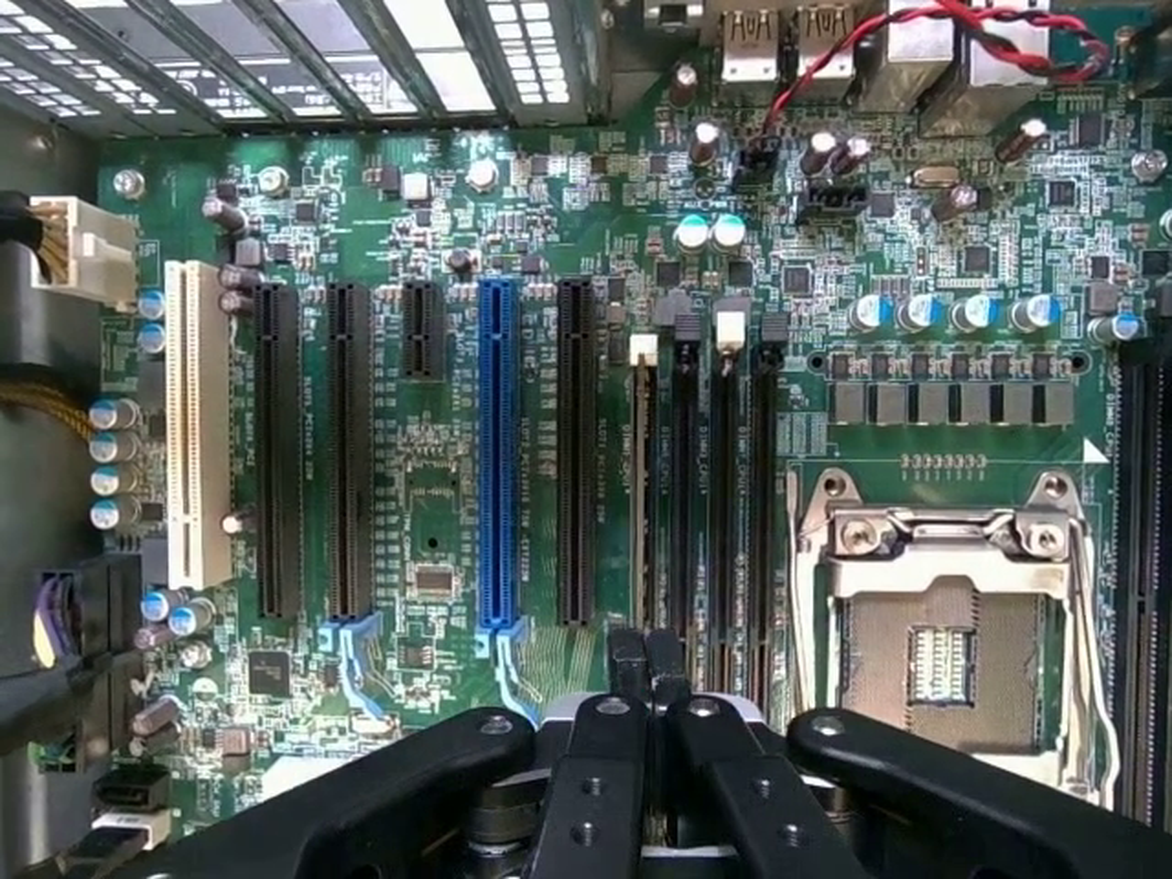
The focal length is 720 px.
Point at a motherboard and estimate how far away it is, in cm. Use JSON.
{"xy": [482, 401], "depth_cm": 18.7}
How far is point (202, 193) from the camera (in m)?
0.198
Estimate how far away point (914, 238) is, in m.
0.186
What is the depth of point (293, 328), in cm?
19.4
